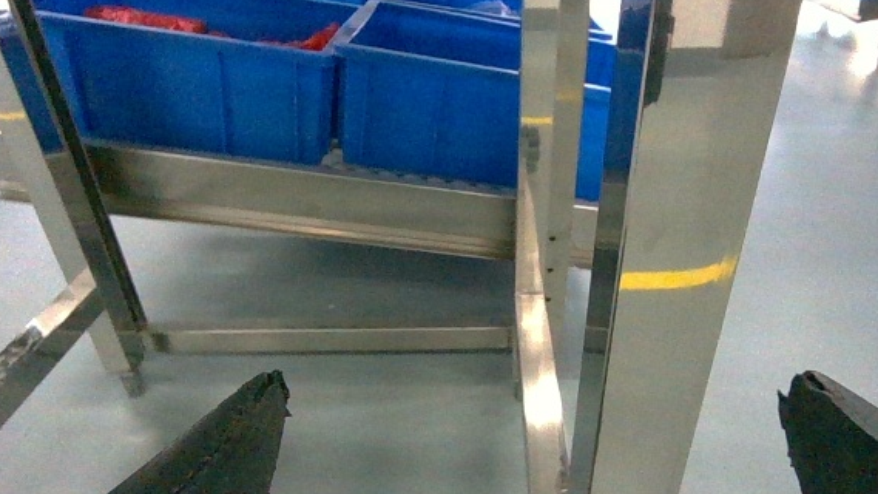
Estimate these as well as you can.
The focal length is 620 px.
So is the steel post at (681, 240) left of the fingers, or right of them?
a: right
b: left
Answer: a
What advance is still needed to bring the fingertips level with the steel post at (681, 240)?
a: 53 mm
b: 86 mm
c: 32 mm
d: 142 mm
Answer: b
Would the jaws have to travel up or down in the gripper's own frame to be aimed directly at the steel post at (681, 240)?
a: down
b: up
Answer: a
